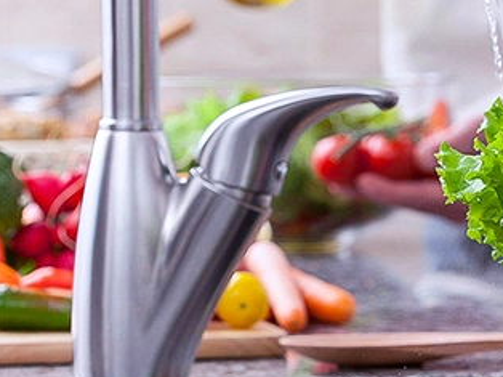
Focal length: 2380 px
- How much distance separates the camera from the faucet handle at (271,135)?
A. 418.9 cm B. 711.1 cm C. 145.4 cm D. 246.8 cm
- C. 145.4 cm
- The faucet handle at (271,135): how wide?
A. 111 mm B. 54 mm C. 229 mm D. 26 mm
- B. 54 mm
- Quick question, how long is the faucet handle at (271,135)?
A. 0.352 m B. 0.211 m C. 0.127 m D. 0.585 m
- C. 0.127 m
